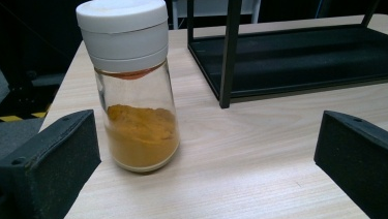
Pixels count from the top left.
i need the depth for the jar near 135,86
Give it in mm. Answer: about 162 mm
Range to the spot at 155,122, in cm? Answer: about 18.3 cm
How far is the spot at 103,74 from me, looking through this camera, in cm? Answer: about 15.9 cm
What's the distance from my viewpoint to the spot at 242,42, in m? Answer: about 0.448 m
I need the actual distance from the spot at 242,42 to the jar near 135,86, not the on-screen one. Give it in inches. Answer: about 13.4 in
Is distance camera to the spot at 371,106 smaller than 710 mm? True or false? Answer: true
